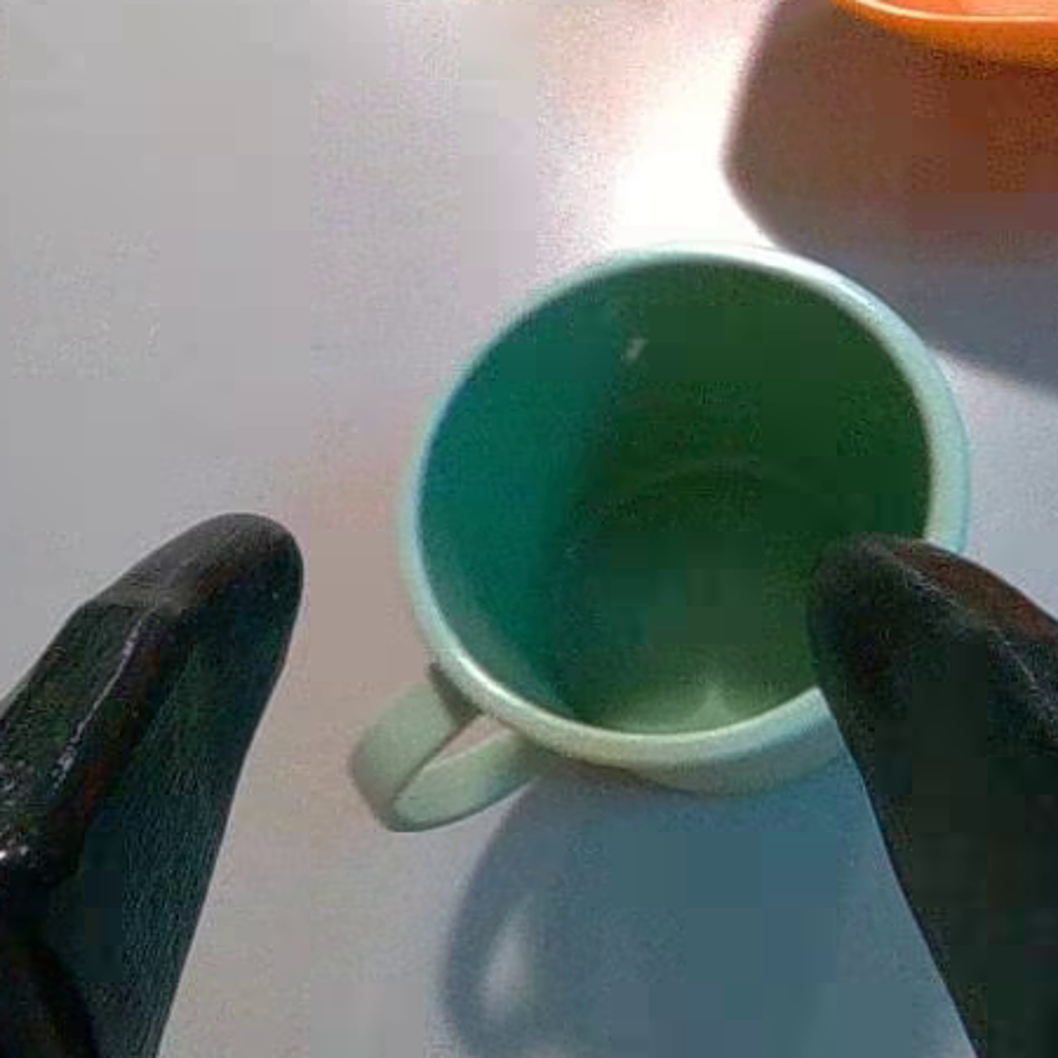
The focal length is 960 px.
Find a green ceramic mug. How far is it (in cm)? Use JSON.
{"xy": [640, 471], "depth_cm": 20.8}
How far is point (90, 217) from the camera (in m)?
0.356
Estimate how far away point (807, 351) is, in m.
0.160
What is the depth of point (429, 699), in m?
0.159
